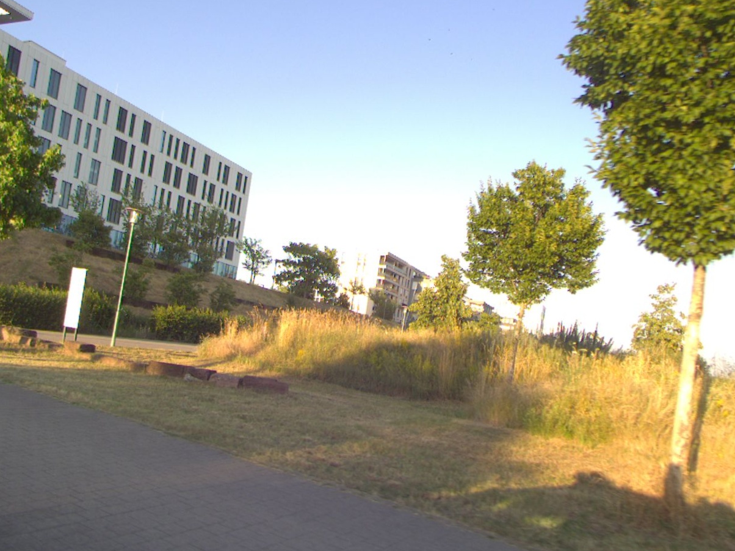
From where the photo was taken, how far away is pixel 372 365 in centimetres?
1695

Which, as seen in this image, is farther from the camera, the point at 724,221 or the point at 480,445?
the point at 480,445

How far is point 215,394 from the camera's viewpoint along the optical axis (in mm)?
10307

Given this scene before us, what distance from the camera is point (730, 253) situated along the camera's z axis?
536 centimetres

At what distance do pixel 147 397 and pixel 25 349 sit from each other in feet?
19.8

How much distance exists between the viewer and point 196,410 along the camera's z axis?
823cm

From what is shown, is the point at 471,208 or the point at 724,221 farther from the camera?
the point at 471,208

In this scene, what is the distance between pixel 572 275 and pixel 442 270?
65.5 ft

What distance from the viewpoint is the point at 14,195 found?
11808mm

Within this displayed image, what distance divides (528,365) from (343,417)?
10.9 meters

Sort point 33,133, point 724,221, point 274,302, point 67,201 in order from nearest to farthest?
point 724,221 → point 33,133 → point 274,302 → point 67,201

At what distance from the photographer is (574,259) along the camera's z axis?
1383 cm

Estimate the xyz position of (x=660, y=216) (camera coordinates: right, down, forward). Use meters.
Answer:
(2.58, -0.49, 5.51)

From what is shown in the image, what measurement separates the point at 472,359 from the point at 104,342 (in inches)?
484

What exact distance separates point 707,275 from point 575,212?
8.61 m

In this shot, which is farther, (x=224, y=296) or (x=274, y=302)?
(x=274, y=302)

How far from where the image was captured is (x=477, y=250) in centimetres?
1507

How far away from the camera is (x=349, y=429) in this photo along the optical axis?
849 centimetres

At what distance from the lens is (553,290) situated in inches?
558

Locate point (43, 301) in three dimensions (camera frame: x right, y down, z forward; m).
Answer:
(-11.35, 0.89, 20.53)

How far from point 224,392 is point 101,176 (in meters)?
66.1

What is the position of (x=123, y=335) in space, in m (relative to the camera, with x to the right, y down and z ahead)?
(-10.10, 2.38, 24.33)

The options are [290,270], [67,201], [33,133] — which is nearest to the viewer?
[33,133]
